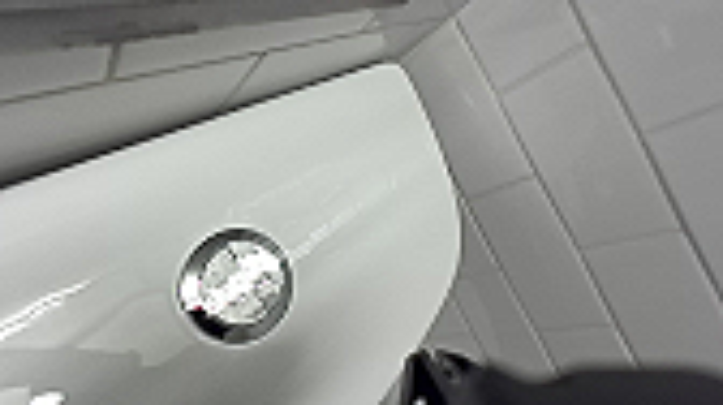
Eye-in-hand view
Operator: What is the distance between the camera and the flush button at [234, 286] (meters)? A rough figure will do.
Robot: approximately 0.20 m
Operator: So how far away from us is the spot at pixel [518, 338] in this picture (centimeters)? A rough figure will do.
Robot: approximately 42 cm
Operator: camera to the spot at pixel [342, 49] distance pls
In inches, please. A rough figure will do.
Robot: approximately 10 in
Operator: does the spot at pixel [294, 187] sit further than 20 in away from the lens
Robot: no
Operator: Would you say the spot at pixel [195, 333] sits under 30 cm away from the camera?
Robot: yes
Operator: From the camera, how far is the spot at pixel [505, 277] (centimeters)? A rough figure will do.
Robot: approximately 40 cm
